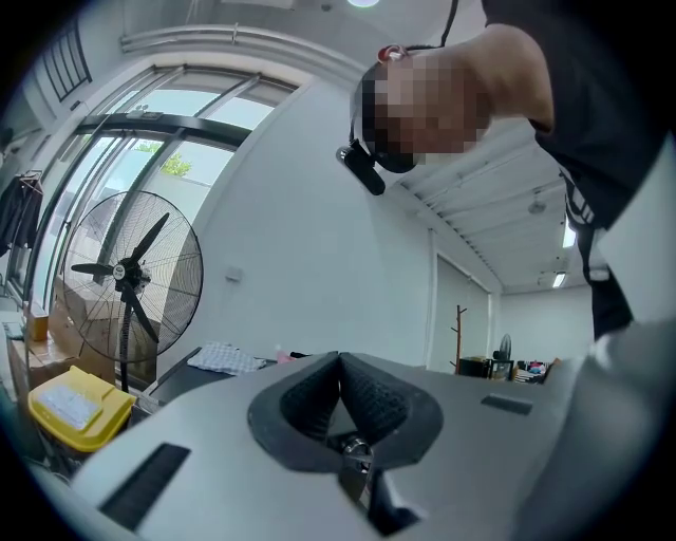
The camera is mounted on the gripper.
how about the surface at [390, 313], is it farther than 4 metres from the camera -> no
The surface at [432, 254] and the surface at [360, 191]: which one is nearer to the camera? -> surface at [360, 191]
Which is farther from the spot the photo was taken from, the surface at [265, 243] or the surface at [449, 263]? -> surface at [449, 263]
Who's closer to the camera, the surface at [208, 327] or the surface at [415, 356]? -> surface at [208, 327]
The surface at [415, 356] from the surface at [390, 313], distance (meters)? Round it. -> 0.6
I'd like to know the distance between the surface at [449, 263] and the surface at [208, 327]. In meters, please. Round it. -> 3.1
